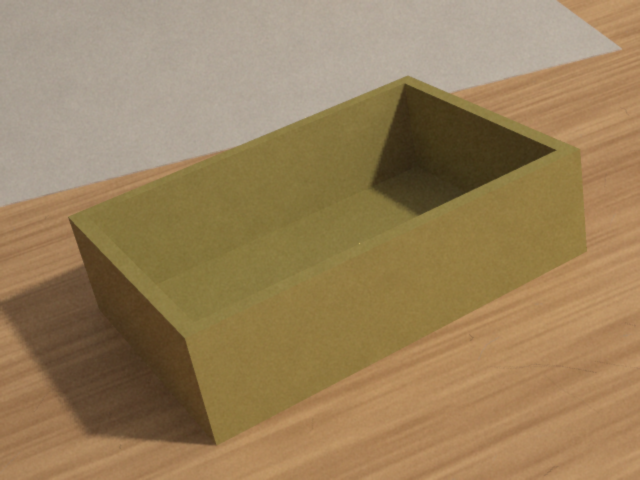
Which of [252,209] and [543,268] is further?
[252,209]

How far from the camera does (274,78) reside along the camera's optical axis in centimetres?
59.8

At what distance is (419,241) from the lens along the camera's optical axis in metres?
0.360

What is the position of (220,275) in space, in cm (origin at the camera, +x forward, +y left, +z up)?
(42.9, 3.8, -1.4)

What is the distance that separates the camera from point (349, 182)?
1.516 feet

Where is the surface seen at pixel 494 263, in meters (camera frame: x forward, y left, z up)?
(0.382, -0.060, -0.008)

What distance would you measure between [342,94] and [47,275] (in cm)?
18.4

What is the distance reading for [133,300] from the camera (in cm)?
36.8

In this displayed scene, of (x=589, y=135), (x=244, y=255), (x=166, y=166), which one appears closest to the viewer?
(x=244, y=255)

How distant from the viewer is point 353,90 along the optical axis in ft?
1.855

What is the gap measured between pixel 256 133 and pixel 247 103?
0.129 feet

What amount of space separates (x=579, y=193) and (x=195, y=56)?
1.046 ft

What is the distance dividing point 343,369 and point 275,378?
0.026 metres

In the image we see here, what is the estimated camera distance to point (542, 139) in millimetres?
394

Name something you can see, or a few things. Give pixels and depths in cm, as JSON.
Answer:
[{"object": "tray", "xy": [315, 216], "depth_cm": 45.6}]

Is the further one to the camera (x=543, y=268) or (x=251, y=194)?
(x=251, y=194)

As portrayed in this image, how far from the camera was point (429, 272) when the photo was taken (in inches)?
14.47

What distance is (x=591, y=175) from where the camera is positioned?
45.0 cm
